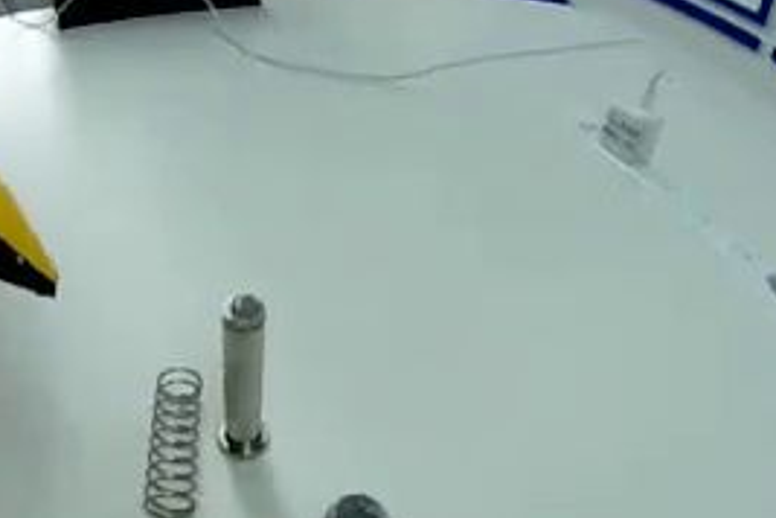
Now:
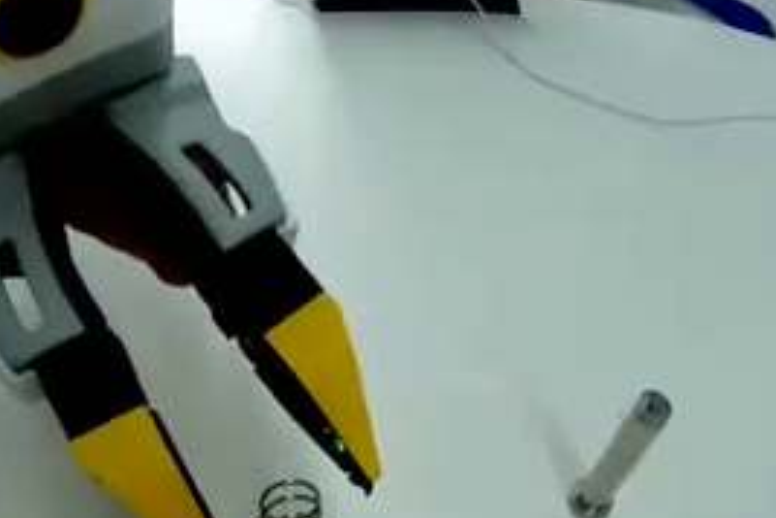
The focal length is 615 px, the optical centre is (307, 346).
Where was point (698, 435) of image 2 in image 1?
[388, 359]
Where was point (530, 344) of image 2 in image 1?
[193, 297]
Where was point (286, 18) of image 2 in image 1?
[31, 43]
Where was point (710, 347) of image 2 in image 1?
[409, 273]
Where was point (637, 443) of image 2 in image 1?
[240, 355]
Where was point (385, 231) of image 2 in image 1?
[65, 216]
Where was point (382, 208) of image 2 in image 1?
[67, 196]
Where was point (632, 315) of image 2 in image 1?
[315, 255]
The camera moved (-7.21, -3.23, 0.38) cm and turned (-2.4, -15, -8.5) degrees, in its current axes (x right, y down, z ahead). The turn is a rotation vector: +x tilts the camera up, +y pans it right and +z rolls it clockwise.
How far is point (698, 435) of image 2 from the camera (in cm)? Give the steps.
Same point in image 1: (388, 359)
Lens distortion: too large to triangulate
Depth ≈ 21.6 cm
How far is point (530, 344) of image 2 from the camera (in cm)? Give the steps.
Same point in image 1: (193, 297)
Lens distortion: too large to triangulate
Depth ≈ 25.1 cm
